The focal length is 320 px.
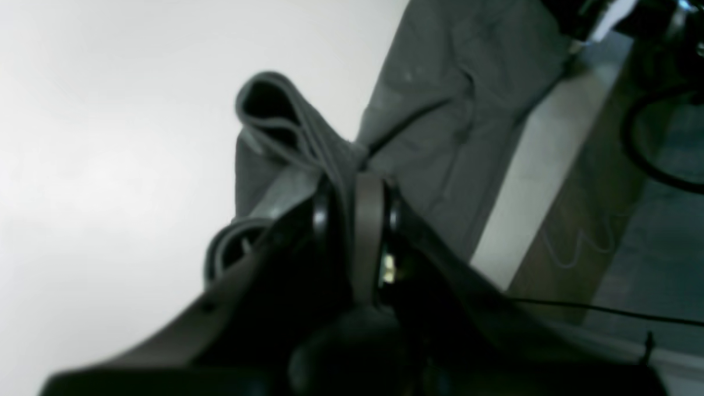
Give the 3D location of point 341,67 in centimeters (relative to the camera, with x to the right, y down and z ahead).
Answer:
(-0.7, -9.5, 23.1)

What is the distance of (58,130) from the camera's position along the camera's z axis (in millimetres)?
177

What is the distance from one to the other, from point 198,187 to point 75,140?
6.9 centimetres

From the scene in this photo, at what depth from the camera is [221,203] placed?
201 millimetres

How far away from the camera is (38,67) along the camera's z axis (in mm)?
175

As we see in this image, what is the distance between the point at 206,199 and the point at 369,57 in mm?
154

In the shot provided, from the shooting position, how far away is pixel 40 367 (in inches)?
6.63

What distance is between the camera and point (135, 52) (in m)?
0.19

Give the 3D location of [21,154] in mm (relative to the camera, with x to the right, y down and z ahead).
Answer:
(-179, -24, 171)

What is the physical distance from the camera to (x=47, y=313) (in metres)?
0.17

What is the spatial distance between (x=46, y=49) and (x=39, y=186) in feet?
0.25

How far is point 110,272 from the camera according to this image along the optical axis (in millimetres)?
181

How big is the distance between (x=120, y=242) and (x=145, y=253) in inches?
0.58

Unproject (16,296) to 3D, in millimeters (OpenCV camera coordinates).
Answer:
(-180, 53, 167)

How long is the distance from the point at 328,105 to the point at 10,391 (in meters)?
0.25

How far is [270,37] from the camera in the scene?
21.6 cm

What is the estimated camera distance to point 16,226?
0.553 ft

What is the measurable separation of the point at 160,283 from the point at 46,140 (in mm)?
101
